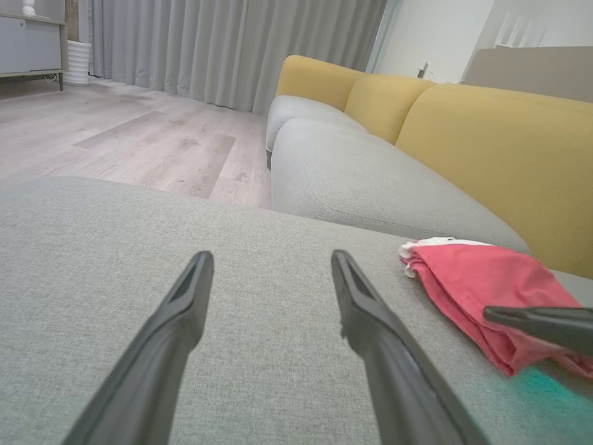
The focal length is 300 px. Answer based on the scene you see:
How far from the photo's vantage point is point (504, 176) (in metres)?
0.92

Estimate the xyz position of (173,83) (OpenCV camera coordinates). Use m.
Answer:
(-1.337, -1.508, 3.221)

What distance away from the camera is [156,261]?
0.26m

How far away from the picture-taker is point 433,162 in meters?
1.27

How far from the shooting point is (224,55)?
3.12 meters

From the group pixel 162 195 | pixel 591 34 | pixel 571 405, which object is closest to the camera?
pixel 571 405

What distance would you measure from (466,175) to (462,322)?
3.096 ft

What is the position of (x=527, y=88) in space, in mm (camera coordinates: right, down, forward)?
(945, -551, 1309)

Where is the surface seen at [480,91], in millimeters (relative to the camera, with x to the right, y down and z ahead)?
(692, -496, 1205)

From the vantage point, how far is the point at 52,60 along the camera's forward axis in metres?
2.04

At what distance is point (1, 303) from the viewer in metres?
0.18

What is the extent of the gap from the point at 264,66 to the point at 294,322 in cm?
349.8

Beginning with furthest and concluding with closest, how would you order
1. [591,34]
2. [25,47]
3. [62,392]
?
1. [25,47]
2. [591,34]
3. [62,392]

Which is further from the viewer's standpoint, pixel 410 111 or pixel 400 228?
pixel 410 111

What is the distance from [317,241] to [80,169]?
1236 millimetres

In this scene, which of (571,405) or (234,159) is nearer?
(571,405)

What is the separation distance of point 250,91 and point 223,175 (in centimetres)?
217.6

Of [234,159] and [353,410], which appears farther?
[234,159]

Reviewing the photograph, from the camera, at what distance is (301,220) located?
1.412ft

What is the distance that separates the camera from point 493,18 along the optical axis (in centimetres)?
160.6

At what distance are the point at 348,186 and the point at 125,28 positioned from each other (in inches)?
136.94

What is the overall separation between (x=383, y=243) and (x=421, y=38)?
243.0cm

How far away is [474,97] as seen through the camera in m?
1.17
